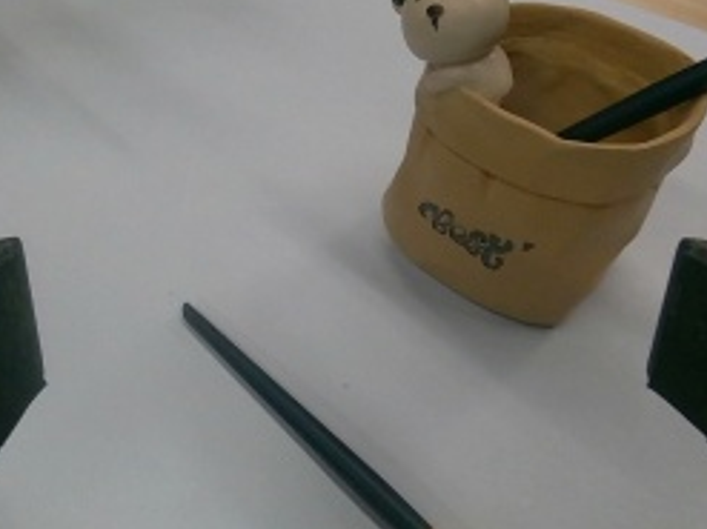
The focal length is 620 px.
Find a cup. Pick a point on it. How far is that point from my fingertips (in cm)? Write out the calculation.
Where the fingertips would meet: pixel (359, 316), depth ~ 11.2 cm
Cup: pixel (533, 175), depth ~ 16.7 cm
Ahead = object depth - fingertip depth = 16.7 - 11.2 = 5.5 cm
Right of the fingertips ~ 5.1 cm
Down from the fingertips ~ -3.4 cm
Straight-line distance = sqrt(ahead**2 + right**2 + down**2) = sqrt(5.5**2 + 5.1**2 + (-3.4)**2) = 8.2 cm
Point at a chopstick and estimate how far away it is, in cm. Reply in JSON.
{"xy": [336, 461], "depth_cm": 17.8}
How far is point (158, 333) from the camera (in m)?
0.216
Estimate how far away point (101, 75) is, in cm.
32.5
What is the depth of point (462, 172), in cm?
18.2
